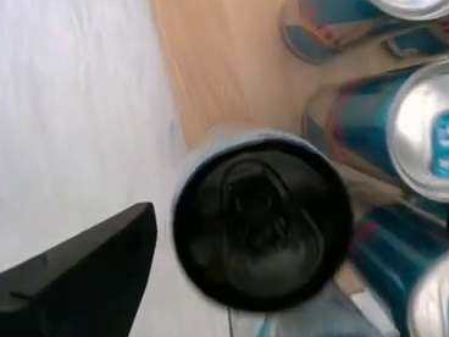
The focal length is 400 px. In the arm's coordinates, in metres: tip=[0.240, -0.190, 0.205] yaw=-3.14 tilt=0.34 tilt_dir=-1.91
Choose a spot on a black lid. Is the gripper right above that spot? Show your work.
Black lid: pixel (262, 222)
Where the gripper would land: (291, 217)
Error right in the picture ≈ -0.009 m
Error up in the picture ≈ -0.002 m
Picture right, in the arm's axes = (cos(yaw), sin(yaw)) = (cos(-3.14), sin(-3.14)) = (-1.000, -0.002)
Picture up, in the arm's axes = (-sin(yaw), cos(yaw)) = (0.002, -1.000)
Move = error right × picture right + error up × picture up = -0.009 × (-1.000, -0.002) + (-0.002) × (0.002, -1.000) = (0.009, 0.002) m
Goal = tip + move = (0.240, -0.190) + (0.009, 0.002) = (0.249, -0.188) m
Distance to move = √(0.009² + 0.002²) = 0.009 m
Lined up (within 0.02 m)? 0.009 < 0.02, so yes
